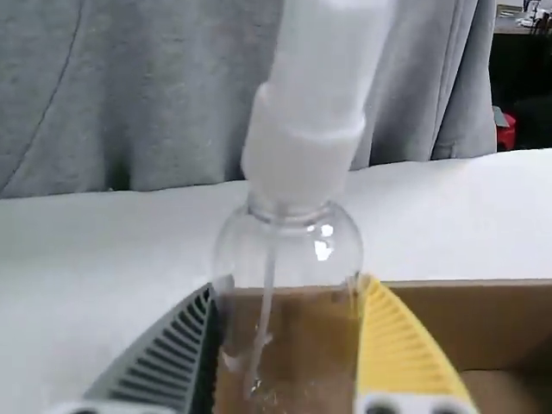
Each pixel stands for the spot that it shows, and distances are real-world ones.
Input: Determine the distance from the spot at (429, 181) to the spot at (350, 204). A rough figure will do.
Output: 9 centimeters.
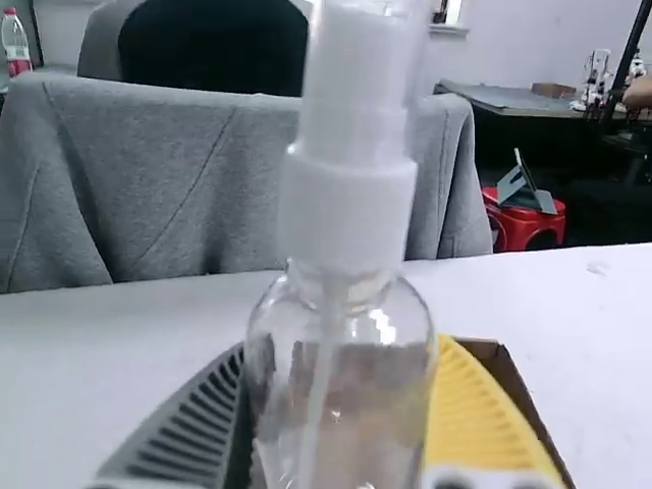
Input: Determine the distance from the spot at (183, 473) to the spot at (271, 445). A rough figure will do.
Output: 3 centimeters.
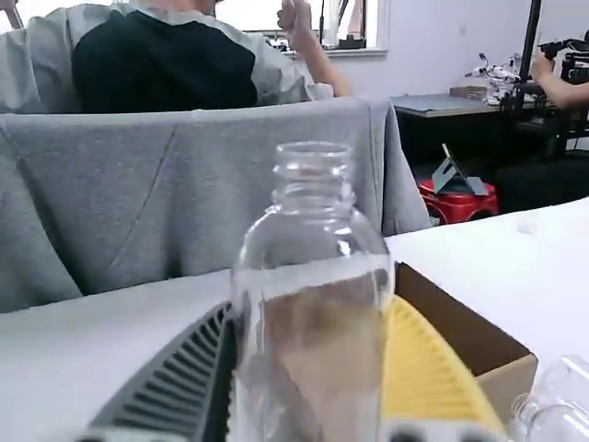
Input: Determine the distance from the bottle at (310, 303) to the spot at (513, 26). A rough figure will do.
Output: 246 centimeters.
